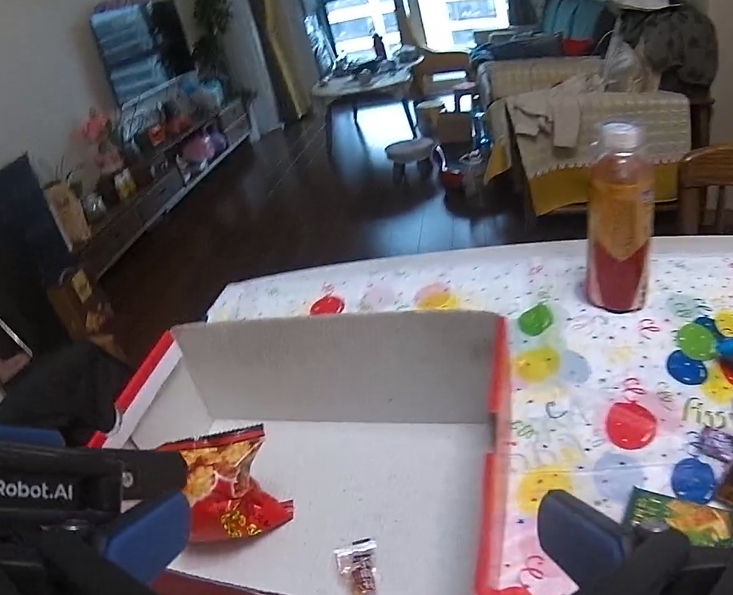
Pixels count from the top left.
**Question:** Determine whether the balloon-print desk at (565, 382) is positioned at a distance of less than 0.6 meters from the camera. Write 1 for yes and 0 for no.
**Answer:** 1

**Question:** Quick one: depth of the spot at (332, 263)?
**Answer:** 2.32 meters.

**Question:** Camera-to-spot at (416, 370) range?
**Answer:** 0.40 meters.

